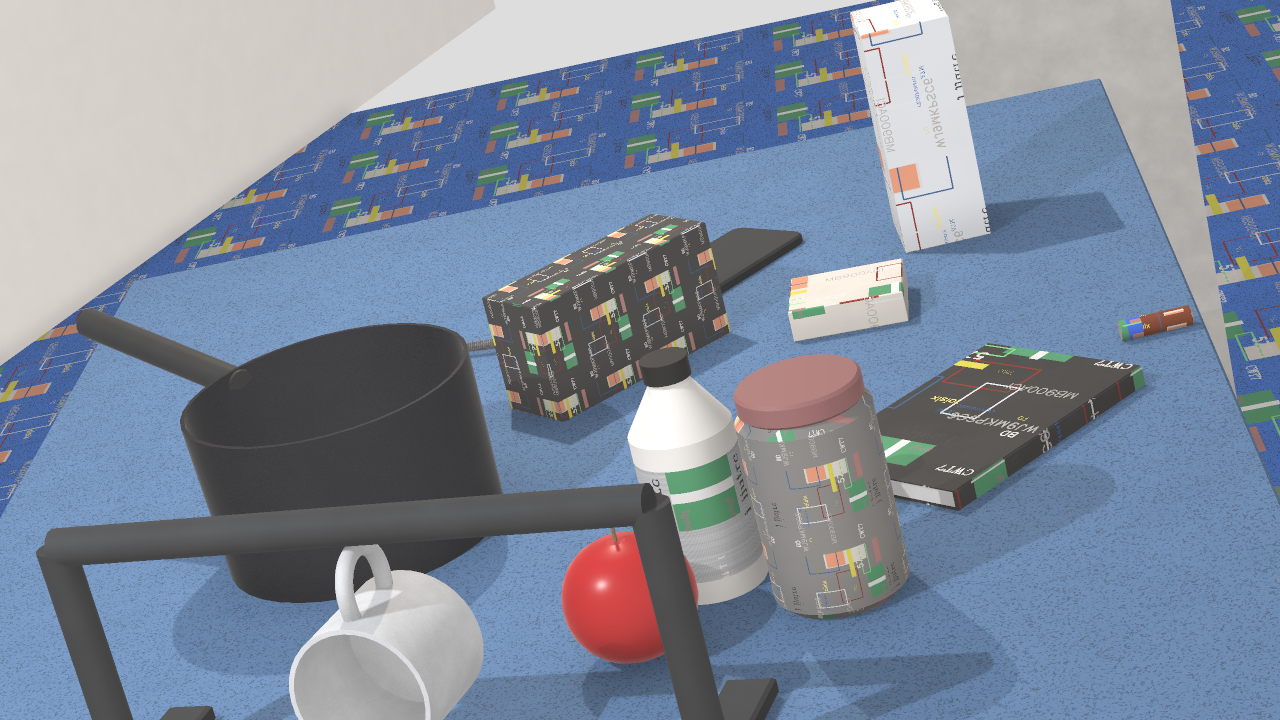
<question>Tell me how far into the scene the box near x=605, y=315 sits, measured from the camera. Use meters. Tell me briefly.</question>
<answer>It's roughly 2.10 m from the lens.</answer>
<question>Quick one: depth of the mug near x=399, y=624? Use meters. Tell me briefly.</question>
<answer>1.58 m.</answer>
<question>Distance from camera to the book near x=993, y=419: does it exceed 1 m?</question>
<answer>yes</answer>
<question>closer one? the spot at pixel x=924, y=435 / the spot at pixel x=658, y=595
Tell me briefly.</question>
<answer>The spot at pixel x=658, y=595 is nearer.</answer>
